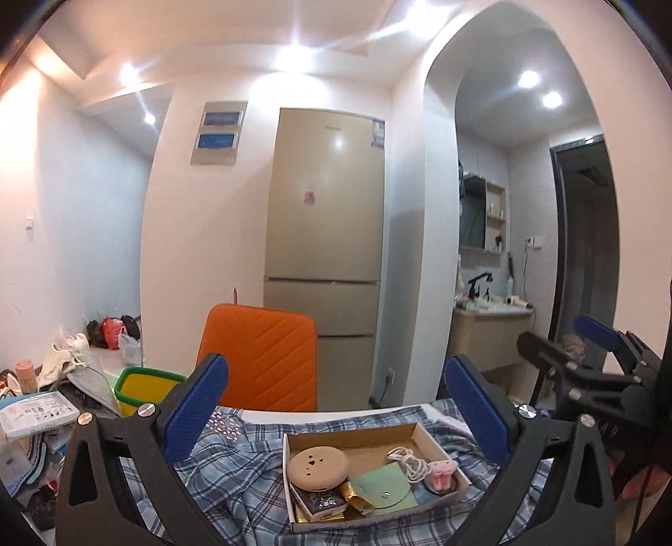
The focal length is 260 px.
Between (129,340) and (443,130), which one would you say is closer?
(443,130)

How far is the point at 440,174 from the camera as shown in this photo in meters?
1.257

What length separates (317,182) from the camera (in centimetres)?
106.1

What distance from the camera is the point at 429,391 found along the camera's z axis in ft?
4.465

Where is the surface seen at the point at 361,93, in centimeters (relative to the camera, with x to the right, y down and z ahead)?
(20.1, -139.7, 155.4)

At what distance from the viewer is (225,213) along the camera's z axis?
1459 mm

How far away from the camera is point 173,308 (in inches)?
56.71

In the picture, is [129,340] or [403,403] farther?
[129,340]

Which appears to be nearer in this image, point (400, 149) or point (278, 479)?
point (278, 479)

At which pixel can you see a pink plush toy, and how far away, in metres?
(441, 469), 0.262 metres

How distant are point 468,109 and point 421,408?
209.1 centimetres

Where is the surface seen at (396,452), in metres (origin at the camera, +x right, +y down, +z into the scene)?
(0.104, 0.288, 0.353)

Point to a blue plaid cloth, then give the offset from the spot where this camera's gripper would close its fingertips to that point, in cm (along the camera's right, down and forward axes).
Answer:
[235, 482], offset (-12.9, 23.1, 11.2)

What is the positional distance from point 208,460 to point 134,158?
11.900ft

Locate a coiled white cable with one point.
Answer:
(409, 460)

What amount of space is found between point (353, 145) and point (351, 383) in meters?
1.124

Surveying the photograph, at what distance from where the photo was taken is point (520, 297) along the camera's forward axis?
5.761 ft

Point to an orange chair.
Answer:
[263, 360]

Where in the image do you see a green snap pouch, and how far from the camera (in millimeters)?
(384, 487), 265 millimeters

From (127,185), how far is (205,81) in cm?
192.5

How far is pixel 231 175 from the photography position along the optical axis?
1.442 meters

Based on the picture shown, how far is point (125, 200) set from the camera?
2.301 m
